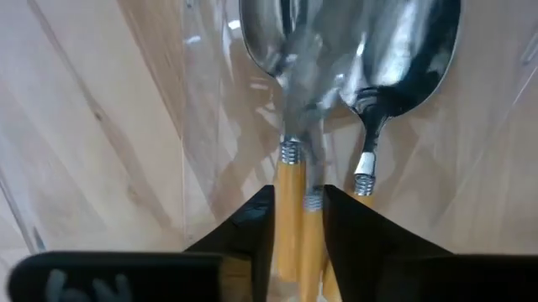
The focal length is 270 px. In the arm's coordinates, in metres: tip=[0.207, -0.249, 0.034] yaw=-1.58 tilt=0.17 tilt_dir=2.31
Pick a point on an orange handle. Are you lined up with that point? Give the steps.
Orange handle: pixel (290, 172)
Going straight down, the gripper lands at: (299, 167)
Error right in the image ≈ -0.004 m
Error up in the image ≈ -0.003 m
Image right, in the arm's axes = (cos(yaw), sin(yaw)) = (cos(-1.58), sin(-1.58)) = (-0.009, -1.000)
Image up, in the arm's axes = (-sin(yaw), cos(yaw)) = (1.000, -0.009)
Move = error right × image right + error up × image up = -0.004 × (-0.009, -1.000) + (-0.003) × (1.000, -0.009) = (-0.003, 0.004) m
New position = tip + move = (0.207, -0.249) + (-0.003, 0.004) = (0.204, -0.245) m
Length of the move = √((-0.003)² + 0.004²) = 0.005 m
Lined up (within 0.02 m)? 0.005 < 0.02, so yes
